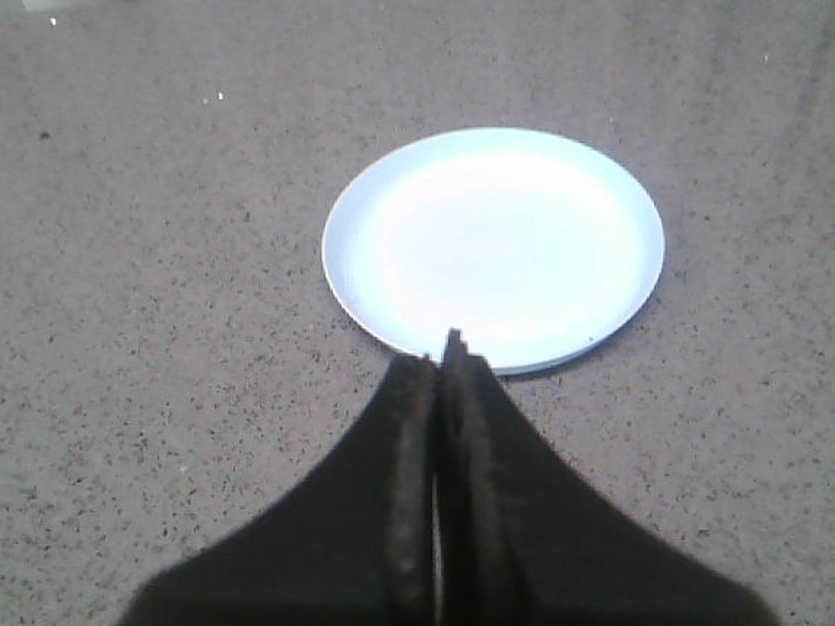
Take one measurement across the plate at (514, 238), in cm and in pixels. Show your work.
Real size ~ 18.2 cm
Edge pixels: (331, 211), (656, 282)
Size in pixels = sqrt((656 - 331)**2 + (282 - 211)**2) = 333 px
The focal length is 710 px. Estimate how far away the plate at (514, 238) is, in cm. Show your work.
Distance = focal length * real size / size in pixels = 710 * 18.2 / 333 = 38.8 cm
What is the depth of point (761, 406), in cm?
32.7
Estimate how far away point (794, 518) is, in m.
0.291
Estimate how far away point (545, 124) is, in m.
0.490
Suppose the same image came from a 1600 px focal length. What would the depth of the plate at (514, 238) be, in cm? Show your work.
Distance = focal length * real size / size in pixels = 1600 * 18.2 / 333 = 87.4 cm
